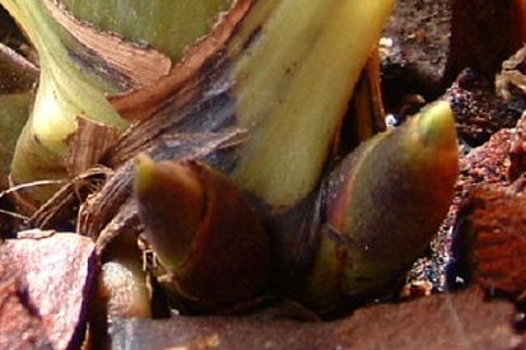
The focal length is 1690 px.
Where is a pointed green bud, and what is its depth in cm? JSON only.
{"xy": [383, 209], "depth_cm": 18.1}
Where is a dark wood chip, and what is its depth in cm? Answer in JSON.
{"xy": [446, 28], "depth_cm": 26.2}
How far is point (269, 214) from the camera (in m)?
0.190
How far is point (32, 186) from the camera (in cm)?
21.4
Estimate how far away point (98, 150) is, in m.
0.204
